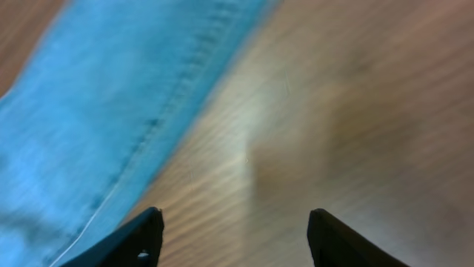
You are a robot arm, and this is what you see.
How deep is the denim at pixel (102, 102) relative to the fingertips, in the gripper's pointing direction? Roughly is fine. Roughly 13 centimeters.
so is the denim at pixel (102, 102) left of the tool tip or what Yes.
